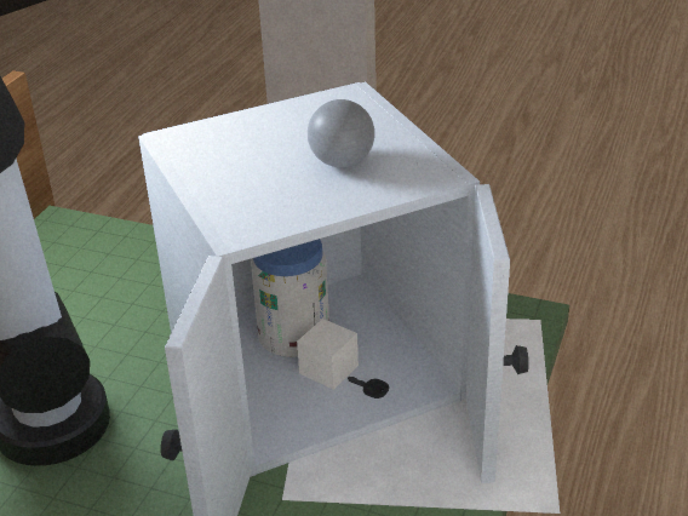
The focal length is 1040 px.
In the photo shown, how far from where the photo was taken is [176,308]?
1.180 m

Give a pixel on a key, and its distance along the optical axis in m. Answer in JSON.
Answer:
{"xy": [372, 387], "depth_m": 1.164}

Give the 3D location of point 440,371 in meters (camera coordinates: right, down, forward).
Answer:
(0.109, 0.128, 1.186)

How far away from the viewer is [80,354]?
41.53 inches

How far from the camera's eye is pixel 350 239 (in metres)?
1.305

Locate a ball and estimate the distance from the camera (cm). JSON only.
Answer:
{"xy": [340, 133], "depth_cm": 99.2}

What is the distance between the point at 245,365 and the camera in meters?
1.206

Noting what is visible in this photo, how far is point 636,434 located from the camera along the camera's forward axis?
2.358 meters

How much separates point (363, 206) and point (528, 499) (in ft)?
1.113

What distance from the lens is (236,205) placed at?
987 mm

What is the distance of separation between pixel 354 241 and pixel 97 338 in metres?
0.337

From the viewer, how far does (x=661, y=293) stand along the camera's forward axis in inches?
109.25

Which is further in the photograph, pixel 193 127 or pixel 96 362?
pixel 96 362

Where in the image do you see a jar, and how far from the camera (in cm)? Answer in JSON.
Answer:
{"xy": [290, 294], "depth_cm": 115.5}

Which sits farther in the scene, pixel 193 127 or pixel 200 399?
pixel 193 127

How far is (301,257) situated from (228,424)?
24.1cm

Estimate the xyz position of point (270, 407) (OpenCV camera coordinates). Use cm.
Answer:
(-8.0, 16.4, 114.7)

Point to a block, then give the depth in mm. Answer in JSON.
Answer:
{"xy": [327, 354], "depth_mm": 1143}

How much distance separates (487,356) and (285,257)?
284mm

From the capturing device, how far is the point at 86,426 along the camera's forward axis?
1103mm
